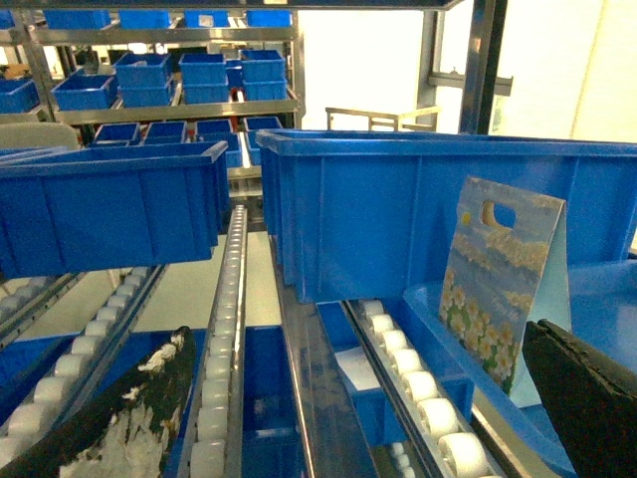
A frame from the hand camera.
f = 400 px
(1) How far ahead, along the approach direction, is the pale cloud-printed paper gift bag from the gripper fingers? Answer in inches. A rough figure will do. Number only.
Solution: 6
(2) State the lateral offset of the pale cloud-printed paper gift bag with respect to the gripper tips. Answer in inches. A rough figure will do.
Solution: right 5
